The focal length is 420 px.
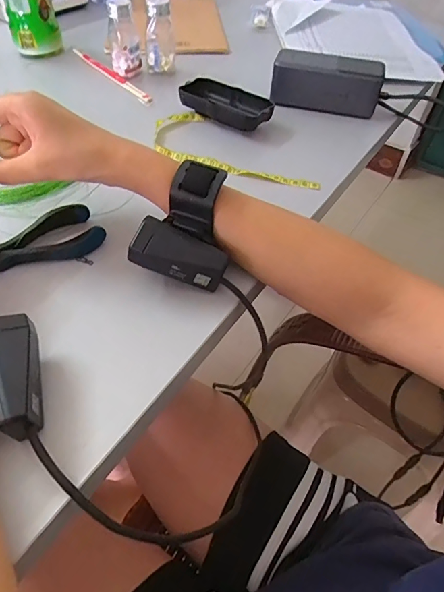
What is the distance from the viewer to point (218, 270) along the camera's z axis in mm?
304

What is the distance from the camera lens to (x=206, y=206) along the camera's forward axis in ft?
1.00

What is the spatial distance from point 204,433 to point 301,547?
14.7 centimetres

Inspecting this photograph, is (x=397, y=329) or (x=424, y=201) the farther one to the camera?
(x=424, y=201)

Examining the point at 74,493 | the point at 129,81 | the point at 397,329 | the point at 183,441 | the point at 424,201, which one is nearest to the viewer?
the point at 74,493

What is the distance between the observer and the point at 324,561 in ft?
1.26

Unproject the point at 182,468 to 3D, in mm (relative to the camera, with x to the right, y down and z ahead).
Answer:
(-44, 191, 464)

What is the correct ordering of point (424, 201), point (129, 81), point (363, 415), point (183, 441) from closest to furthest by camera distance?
point (183, 441), point (129, 81), point (363, 415), point (424, 201)

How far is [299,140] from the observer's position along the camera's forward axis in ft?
1.84

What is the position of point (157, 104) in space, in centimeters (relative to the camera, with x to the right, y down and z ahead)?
(-8.0, -23.7, 52.0)

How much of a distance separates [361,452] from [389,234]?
78.2 centimetres

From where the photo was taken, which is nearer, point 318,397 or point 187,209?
point 187,209

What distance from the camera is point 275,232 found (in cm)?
30.9

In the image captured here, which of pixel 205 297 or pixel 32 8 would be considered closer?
pixel 205 297

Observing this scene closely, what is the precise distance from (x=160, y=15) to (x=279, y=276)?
0.40 metres

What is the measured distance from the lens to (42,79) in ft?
1.81

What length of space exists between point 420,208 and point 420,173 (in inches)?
5.73

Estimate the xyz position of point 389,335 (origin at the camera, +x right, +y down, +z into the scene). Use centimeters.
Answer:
(12.0, 2.8, 30.1)

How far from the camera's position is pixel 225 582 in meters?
0.42

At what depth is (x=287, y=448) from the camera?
1.685 feet

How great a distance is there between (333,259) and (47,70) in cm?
49.1

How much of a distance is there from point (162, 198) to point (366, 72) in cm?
30.1

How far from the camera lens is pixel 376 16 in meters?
0.63
